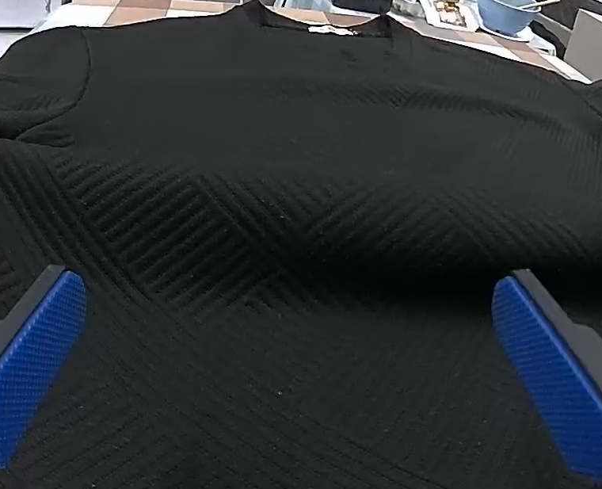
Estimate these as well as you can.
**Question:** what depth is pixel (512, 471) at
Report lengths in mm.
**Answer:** 169 mm

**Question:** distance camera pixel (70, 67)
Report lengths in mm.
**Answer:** 361 mm

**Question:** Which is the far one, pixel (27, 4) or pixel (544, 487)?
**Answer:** Pixel (27, 4)

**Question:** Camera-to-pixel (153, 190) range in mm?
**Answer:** 212 mm

